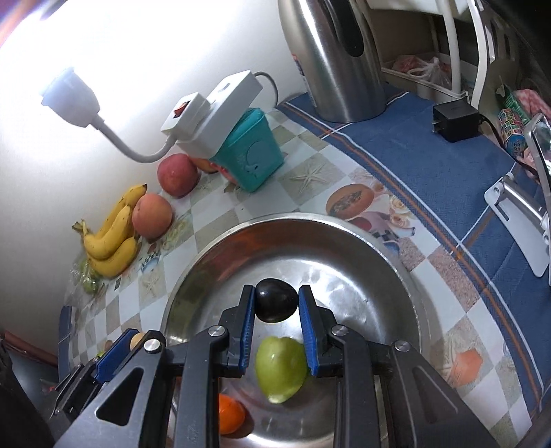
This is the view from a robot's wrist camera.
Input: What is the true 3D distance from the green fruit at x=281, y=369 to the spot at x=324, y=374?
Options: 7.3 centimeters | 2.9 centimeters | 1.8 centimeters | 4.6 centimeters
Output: 7.3 centimeters
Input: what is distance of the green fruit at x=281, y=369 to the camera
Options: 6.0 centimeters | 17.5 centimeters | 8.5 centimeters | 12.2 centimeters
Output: 12.2 centimeters
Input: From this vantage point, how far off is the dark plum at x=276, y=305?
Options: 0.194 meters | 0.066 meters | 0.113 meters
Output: 0.113 meters
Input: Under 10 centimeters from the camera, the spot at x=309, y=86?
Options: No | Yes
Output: No
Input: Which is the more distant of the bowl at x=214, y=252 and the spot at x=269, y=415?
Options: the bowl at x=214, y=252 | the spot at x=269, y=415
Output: the bowl at x=214, y=252
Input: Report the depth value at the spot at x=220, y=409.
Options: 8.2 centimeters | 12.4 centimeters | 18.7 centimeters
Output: 12.4 centimeters
